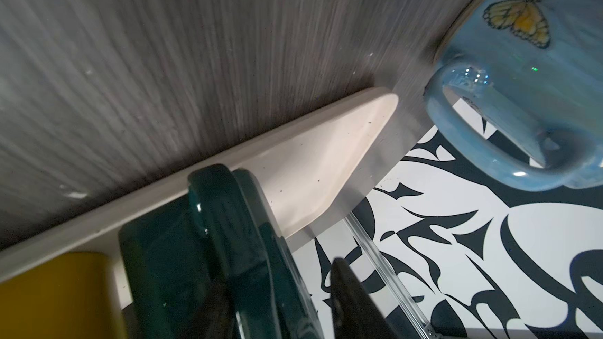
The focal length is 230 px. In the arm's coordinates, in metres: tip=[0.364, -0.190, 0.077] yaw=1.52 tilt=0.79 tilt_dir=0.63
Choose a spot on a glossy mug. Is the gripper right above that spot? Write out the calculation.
Glossy mug: at (523, 51)
Spot straight below the gripper: (223, 163)
Offset right in the picture ≈ 0.172 m
Offset up in the picture ≈ 0.017 m
Picture right, in the arm's axes = (cos(yaw), sin(yaw)) = (cos(1.52), sin(1.52)) = (0.051, 0.999)
Picture up, in the arm's axes = (-sin(yaw), cos(yaw)) = (-0.999, 0.051)
Move = offset right × picture right + offset up × picture up = 0.172 × (0.051, 0.999) + 0.017 × (-0.999, 0.051) = (-0.008, 0.173) m
New position = tip + move = (0.364, -0.190) + (-0.008, 0.173) = (0.356, -0.017) m
Length of the move = √((-0.008)² + 0.173²) = 0.173 m
Lined up (within 0.02 m)? 0.173 ≥ 0.02, so no
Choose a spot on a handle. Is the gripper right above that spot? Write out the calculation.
Handle: at (223, 220)
Spot straight below the gripper: (223, 163)
Offset right in the picture ≈ -0.009 m
Offset up in the picture ≈ 0.021 m (as if seen from straight overhead; perspective puts the point's pixel below the landing spot)
Picture right, in the arm's axes = (cos(yaw), sin(yaw)) = (cos(1.52), sin(1.52)) = (0.051, 0.999)
Picture up, in the arm's axes = (-sin(yaw), cos(yaw)) = (-0.999, 0.051)
Move = offset right × picture right + offset up × picture up = -0.009 × (0.051, 0.999) + 0.021 × (-0.999, 0.051) = (-0.021, -0.008) m
New position = tip + move = (0.364, -0.190) + (-0.021, -0.008) = (0.343, -0.198) m
Length of the move = √((-0.021)² + (-0.008)²) = 0.022 m
Lined up (within 0.02 m)? 0.022 ≥ 0.02, so no
